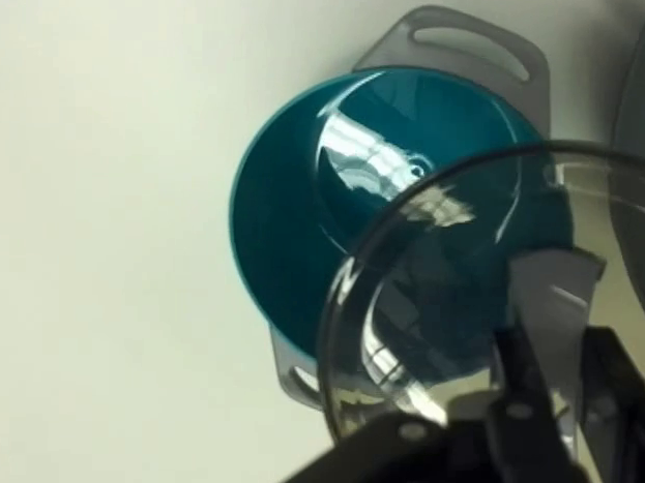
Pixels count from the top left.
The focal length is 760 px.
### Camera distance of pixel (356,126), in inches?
12.2

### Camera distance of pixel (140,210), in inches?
14.2

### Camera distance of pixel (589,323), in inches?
6.9

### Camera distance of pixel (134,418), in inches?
16.2

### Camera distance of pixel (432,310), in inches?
7.1

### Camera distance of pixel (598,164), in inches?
6.7

